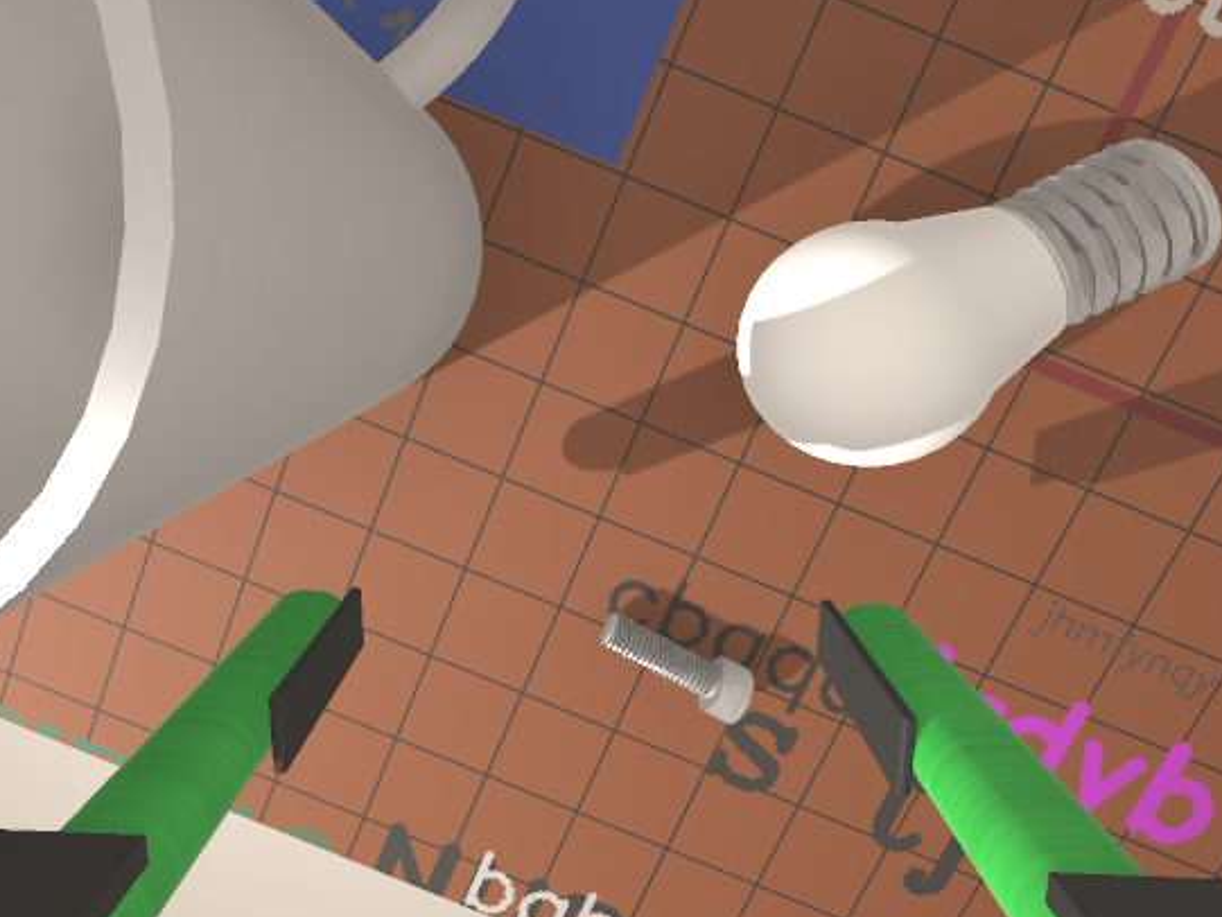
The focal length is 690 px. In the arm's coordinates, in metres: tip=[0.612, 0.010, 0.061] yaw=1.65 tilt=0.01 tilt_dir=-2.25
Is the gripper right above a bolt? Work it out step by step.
Bolt: at (692, 671)
Spot straight below the gripper: (589, 540)
Offset right in the picture ≈ 0.023 m
Offset up in the picture ≈ -0.026 m
Picture right, in the arm's axes = (cos(yaw), sin(yaw)) = (cos(1.65), sin(1.65)) = (-0.079, 0.997)
Picture up, in the arm's axes = (-sin(yaw), cos(yaw)) = (-0.997, -0.079)
Move = offset right · picture right + offset up · picture up = 0.023 · (-0.079, 0.997) + (-0.026) · (-0.997, -0.079) = (0.024, 0.025) m
New position = tip + move = (0.612, 0.010) + (0.024, 0.025) = (0.636, 0.035) m
Distance to move = √(0.024² + 0.025²) = 0.035 m
Lined up (within 0.02 m)? 0.035 ≥ 0.02, so no
